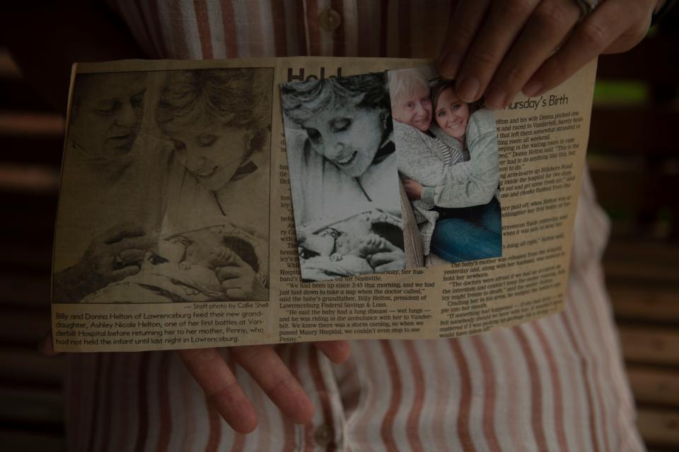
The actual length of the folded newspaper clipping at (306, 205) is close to 10 inches.
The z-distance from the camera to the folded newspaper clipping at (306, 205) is 18 inches.
